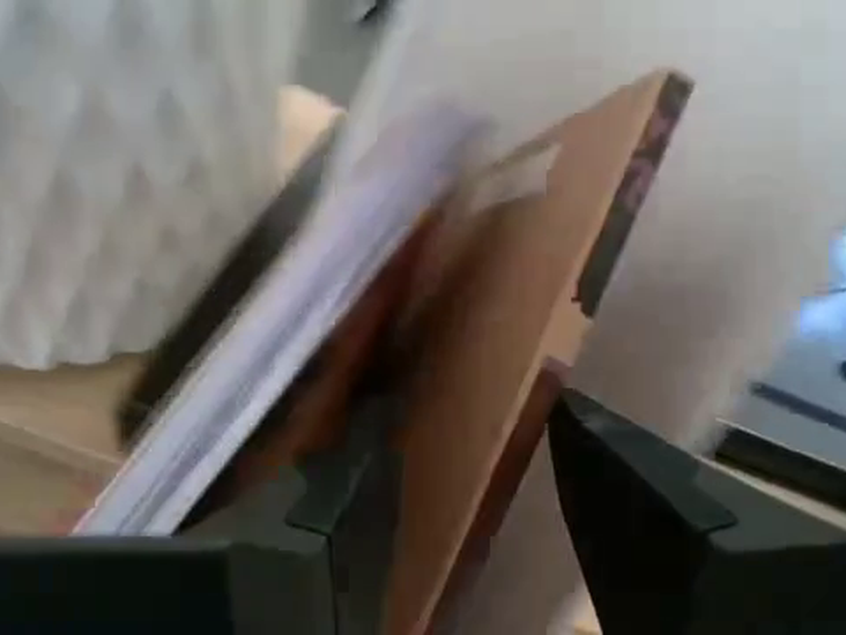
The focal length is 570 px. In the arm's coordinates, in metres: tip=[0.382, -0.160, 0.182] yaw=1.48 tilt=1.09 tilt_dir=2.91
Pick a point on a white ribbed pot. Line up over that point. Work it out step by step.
White ribbed pot: pixel (74, 113)
Spot straight below the gripper: (488, 413)
Offset right in the image ≈ -0.079 m
Offset up in the image ≈ 0.028 m
Image right, in the arm's axes = (cos(yaw), sin(yaw)) = (cos(1.48), sin(1.48)) = (0.091, 0.996)
Image up, in the arm's axes = (-sin(yaw), cos(yaw)) = (-0.996, 0.091)
Move = offset right × image right + offset up × image up = -0.079 × (0.091, 0.996) + 0.028 × (-0.996, 0.091) = (-0.035, -0.076) m
New position = tip + move = (0.382, -0.160) + (-0.035, -0.076) = (0.347, -0.236) m
Length of the move = √((-0.035)² + (-0.076)²) = 0.084 m
Lined up before moving (within 0.02 m)? 0.084 ≥ 0.02, so no
